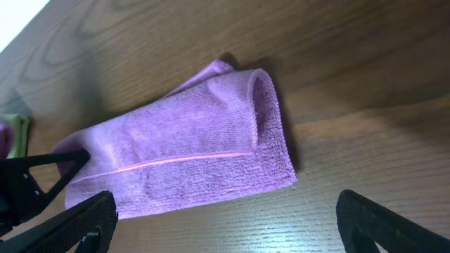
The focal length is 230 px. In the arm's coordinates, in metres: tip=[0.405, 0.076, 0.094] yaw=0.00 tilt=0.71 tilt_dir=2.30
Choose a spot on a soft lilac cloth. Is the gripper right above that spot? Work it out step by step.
Soft lilac cloth: at (191, 152)
Going straight down, the gripper lands at: (280, 181)
Error right in the picture ≈ -0.083 m
Error up in the picture ≈ 0.020 m
Picture right, in the arm's axes = (cos(yaw), sin(yaw)) = (cos(0.00), sin(0.00)) = (1.000, 0.000)
Picture up, in the arm's axes = (-sin(yaw), cos(yaw)) = (0.000, 1.000)
Move = error right × picture right + error up × picture up = -0.083 × (1.000, 0.000) + 0.020 × (0.000, 1.000) = (-0.083, 0.020) m
New position = tip + move = (0.405, 0.076) + (-0.083, 0.020) = (0.322, 0.096) m
Length of the move = √((-0.083)² + 0.020²) = 0.085 m
Lined up (within 0.02 m)? 0.085 ≥ 0.02, so no
